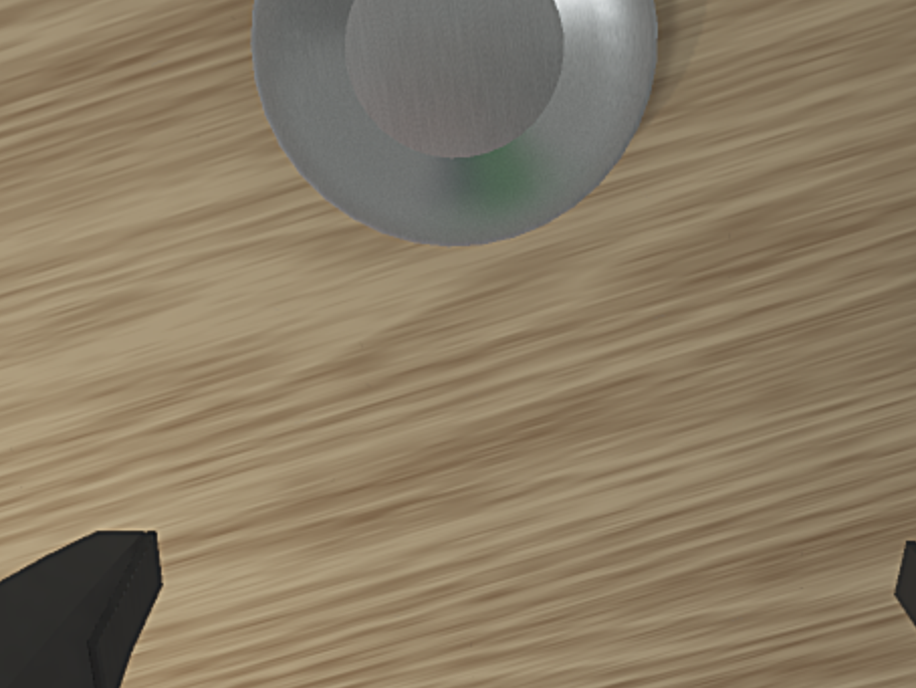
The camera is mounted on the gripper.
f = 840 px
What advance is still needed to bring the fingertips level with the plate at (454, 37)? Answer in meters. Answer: 0.287
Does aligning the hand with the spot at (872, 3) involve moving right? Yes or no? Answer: Yes.
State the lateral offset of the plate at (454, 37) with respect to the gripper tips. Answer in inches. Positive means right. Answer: -0.4
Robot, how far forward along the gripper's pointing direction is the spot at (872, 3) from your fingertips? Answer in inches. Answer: 11.7
